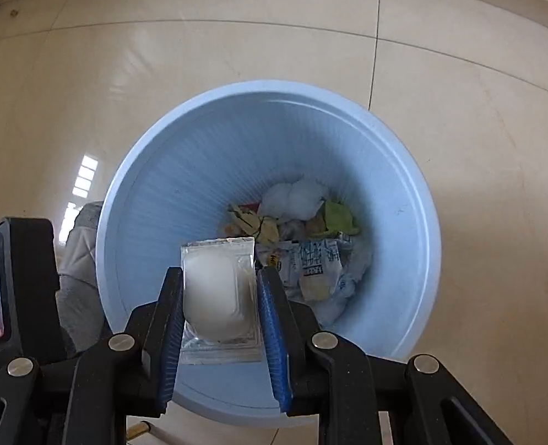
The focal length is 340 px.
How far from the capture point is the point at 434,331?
437 millimetres

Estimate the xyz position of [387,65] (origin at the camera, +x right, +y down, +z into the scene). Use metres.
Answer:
(0.193, -0.246, 0.490)

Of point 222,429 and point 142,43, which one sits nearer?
point 222,429

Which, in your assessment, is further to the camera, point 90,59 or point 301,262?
point 90,59

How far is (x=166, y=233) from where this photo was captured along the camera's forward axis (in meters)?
0.318

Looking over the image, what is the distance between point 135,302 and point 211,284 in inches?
6.96

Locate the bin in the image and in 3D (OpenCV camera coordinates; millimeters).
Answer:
(171, 169), at (-88, -45, 280)

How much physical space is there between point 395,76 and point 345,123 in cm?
34.3

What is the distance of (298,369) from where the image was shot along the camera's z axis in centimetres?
7.7

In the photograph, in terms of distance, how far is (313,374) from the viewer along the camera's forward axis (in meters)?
0.077

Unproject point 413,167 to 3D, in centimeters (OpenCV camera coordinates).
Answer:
(8.7, -3.2, 19.7)

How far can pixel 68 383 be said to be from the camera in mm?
63

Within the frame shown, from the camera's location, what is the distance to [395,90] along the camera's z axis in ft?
1.592

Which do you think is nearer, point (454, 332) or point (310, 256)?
point (310, 256)

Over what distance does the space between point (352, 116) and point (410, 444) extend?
18.9 centimetres

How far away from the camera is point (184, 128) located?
0.245m

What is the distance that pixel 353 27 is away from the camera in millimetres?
504

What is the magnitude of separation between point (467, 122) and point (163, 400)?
551 millimetres
